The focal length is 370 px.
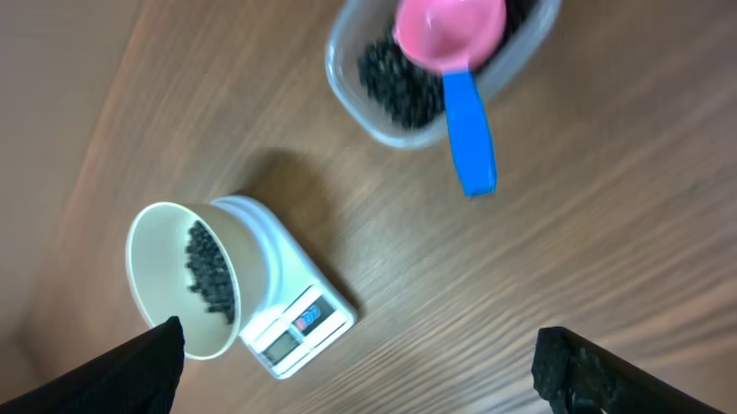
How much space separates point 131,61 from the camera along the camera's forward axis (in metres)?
0.501

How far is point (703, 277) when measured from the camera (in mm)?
266

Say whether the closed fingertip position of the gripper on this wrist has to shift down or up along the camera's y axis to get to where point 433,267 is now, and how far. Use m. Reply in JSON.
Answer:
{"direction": "down", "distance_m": 0.024}

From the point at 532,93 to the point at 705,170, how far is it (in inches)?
5.00

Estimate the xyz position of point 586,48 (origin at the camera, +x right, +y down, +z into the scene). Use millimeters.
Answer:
(164, -116, 272)

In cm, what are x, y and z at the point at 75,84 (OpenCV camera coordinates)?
(-38.8, -16.4, 49.6)

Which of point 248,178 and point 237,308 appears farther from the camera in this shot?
point 248,178

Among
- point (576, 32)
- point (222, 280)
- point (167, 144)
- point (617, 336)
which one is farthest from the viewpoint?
point (167, 144)

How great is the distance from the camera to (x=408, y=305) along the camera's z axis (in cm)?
37.9

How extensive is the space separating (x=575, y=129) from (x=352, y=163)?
0.197m

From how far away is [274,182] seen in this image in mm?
427

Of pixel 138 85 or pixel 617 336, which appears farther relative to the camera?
pixel 138 85

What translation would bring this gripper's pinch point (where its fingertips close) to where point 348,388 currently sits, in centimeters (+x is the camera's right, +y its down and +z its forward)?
(-1.9, 17.8, 34.0)

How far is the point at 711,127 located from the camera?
0.250 meters

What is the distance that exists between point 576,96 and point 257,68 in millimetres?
313

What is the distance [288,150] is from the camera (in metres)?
0.409

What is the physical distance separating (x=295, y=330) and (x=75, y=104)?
1.453 ft

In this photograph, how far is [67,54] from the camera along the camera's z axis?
0.461m

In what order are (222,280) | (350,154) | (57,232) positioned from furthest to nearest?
(57,232), (222,280), (350,154)

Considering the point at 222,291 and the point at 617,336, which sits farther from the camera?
the point at 222,291

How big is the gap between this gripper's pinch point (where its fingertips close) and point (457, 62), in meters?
0.205

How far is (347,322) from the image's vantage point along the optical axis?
399 mm

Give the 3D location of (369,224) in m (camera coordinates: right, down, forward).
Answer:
(0.005, 0.019, 0.382)

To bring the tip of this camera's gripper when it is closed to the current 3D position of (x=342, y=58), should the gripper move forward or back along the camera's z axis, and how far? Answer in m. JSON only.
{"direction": "forward", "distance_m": 0.195}

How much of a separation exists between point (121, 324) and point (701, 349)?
0.768 meters

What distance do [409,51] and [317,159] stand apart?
0.166m

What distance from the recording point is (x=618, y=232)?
0.284 metres
